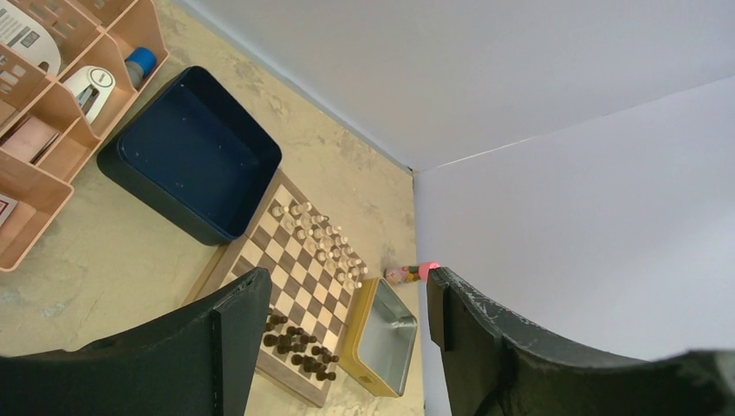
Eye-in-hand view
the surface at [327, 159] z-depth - 0.795 metres
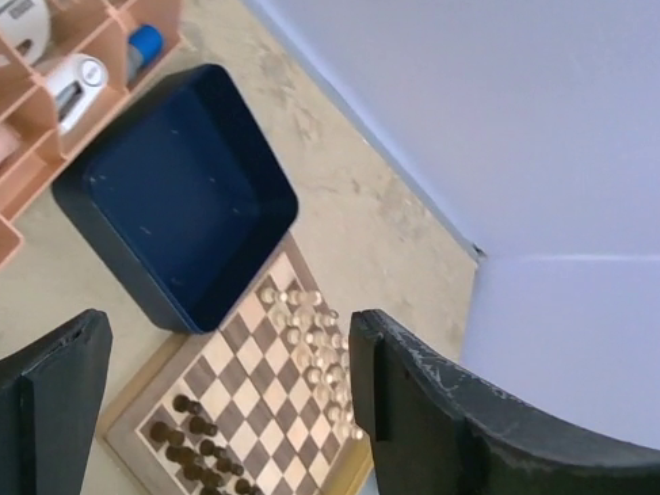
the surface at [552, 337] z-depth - 1.037 metres
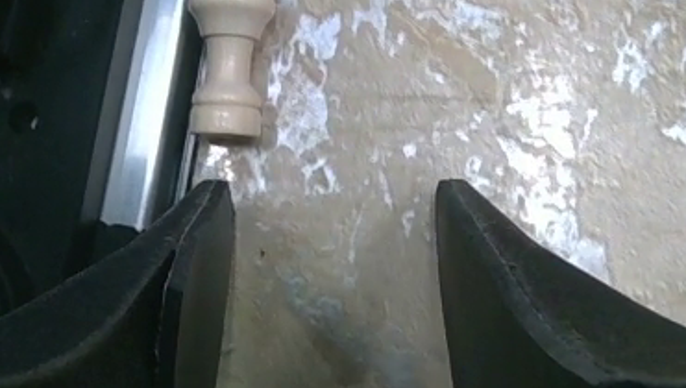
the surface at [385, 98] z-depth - 0.159 metres
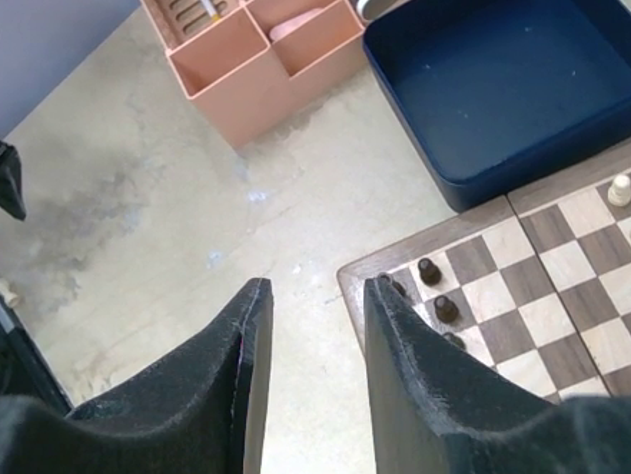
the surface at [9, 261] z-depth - 0.651 metres
